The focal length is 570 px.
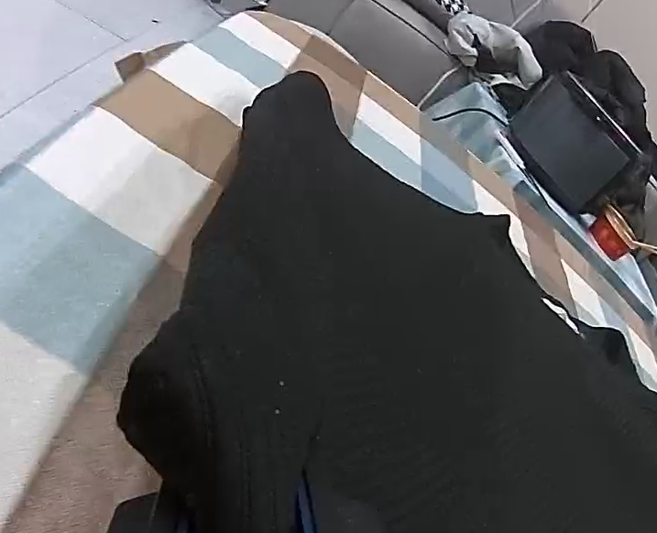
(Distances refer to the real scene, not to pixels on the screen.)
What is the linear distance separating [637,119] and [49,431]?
1.737m

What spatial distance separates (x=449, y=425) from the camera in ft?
0.710

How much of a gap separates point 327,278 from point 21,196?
0.410 feet

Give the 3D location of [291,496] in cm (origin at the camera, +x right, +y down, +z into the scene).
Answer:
(-0.5, 3.9, 9.0)

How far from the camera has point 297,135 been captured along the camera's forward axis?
0.286 metres

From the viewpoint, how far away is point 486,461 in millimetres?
216

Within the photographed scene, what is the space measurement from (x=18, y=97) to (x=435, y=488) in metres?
1.068

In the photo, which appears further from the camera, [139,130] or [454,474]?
[139,130]

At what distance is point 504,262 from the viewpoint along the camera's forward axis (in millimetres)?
383

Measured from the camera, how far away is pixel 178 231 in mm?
232

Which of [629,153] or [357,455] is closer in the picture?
[357,455]

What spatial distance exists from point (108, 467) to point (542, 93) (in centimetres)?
123.1

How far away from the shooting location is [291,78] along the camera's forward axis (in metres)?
0.327

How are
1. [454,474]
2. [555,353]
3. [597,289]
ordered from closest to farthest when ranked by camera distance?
[454,474], [555,353], [597,289]

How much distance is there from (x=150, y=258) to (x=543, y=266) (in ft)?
1.337

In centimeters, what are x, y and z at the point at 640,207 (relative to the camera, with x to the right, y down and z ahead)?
(97.2, -19.3, 154.9)

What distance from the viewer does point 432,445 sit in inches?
7.99

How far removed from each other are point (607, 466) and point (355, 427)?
194 millimetres

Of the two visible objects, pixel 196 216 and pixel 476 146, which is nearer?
pixel 196 216

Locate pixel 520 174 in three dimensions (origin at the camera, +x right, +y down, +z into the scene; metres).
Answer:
(0.390, -0.188, 1.090)

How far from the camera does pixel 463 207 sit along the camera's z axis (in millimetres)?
466

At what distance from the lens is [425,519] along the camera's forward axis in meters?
0.179

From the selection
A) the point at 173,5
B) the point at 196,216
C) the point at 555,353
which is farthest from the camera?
the point at 173,5
